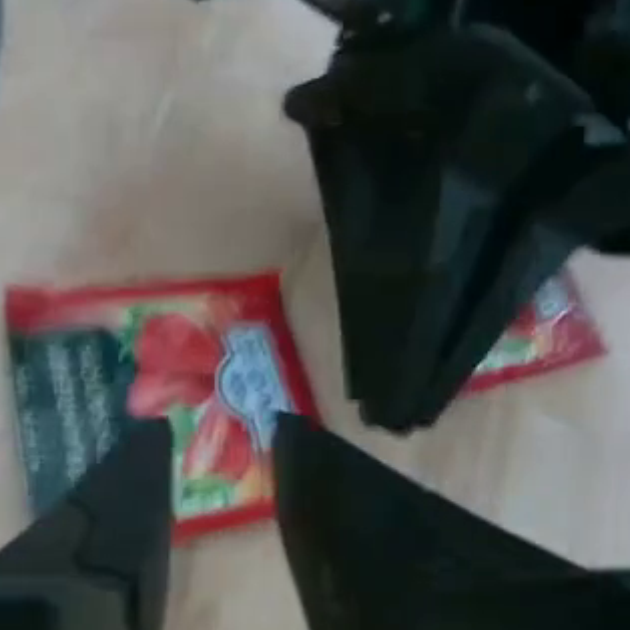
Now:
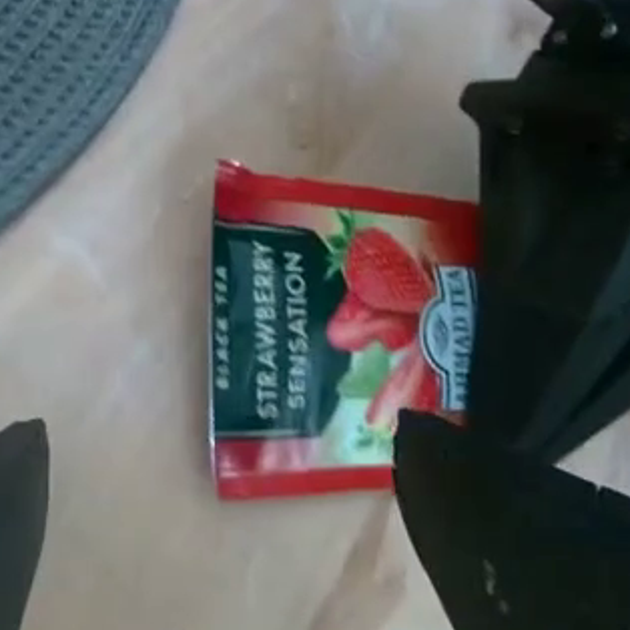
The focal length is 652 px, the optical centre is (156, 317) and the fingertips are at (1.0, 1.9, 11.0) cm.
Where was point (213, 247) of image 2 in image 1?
[12, 351]
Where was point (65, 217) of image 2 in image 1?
out of view
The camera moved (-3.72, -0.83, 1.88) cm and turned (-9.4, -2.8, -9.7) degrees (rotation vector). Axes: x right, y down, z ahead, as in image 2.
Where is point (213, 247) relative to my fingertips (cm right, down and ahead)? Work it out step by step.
Same point in image 1: (12, 351)
Lens distortion: small
With the camera's turn undone = (12, 351) rotated by (9.4, 2.8, 9.7) degrees = (49, 222)
Parallax in x = 49 - 213 = -164 px
Pixels from centre = 49 - 156 = -107 px
Depth = (focal length * move right - pixels from centre * move ahead) / parallax = (652 * (-3.72) - (-107) * 1.88) / (-164) = (-2425.44 - (-201.16)) / (-164) = -2224.28 / (-164) = 13.6 cm
Right of the camera = (x - centre x) * depth / focal length = (213 - 156) * 13.6 / 652 = 1.2 cm
Down from the camera = (y - centre y) * depth / focal length = (247 - 317) * 13.6 / 652 = -1.5 cm
Offset = (right, down, depth) - fingertips = (1.2, -1.5, 13.6) - (1.0, 1.9, 11.0) = (0.2, -3.4, 2.6) cm
Between the fingers? no
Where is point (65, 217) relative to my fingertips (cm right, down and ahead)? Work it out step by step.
Same point in image 1: out of view, so can't triangulate
Depth by eye: about 13.3 cm
Right of the camera = (x - centre x) * depth / focal length = (65 - 156) * 13.3 / 652 = -1.9 cm
Down from the camera = (y - centre y) * depth / focal length = (217 - 317) * 13.3 / 652 = -2.0 cm
Offset = (right, down, depth) - fingertips = (-1.9, -2.0, 13.3) - (1.0, 1.9, 11.0) = (-2.9, -3.9, 2.3) cm
Between the fingers? no
